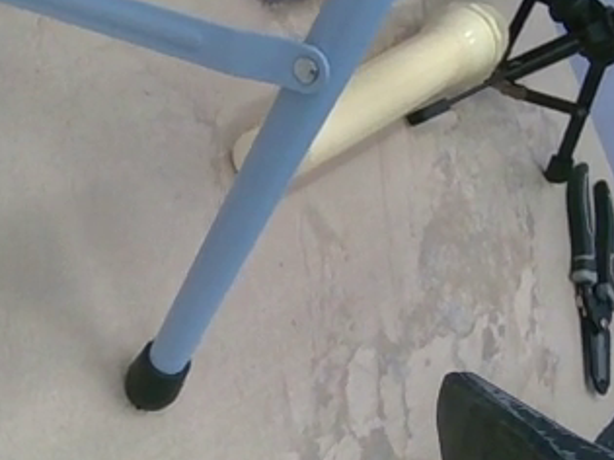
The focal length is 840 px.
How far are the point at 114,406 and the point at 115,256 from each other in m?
0.056

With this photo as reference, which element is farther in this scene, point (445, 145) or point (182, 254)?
point (445, 145)

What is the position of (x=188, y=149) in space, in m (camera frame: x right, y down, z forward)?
(-0.051, -0.034, 0.352)

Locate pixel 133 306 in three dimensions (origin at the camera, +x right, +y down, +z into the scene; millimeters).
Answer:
(-65, 29, 308)

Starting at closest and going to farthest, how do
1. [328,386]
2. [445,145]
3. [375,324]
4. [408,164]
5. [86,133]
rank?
[86,133] < [328,386] < [375,324] < [408,164] < [445,145]

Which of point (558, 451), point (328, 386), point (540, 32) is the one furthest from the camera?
point (540, 32)

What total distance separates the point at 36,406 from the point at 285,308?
0.431ft

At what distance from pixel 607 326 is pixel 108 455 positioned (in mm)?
408

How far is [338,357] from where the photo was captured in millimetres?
387

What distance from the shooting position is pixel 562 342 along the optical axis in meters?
0.557

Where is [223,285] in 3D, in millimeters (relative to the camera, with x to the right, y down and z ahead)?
(-25, 17, 249)

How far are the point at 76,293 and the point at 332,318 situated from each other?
137mm

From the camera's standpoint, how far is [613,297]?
0.609 meters

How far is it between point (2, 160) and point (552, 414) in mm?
374

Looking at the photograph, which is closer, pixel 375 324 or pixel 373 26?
pixel 373 26

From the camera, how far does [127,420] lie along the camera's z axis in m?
0.292

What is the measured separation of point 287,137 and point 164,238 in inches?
5.41

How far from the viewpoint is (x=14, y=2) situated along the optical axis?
210mm

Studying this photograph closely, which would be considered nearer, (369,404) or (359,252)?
(369,404)

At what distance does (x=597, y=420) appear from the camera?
56.5cm

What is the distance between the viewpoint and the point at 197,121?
361mm

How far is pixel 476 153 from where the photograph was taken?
53.9 centimetres

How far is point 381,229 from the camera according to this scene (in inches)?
17.32
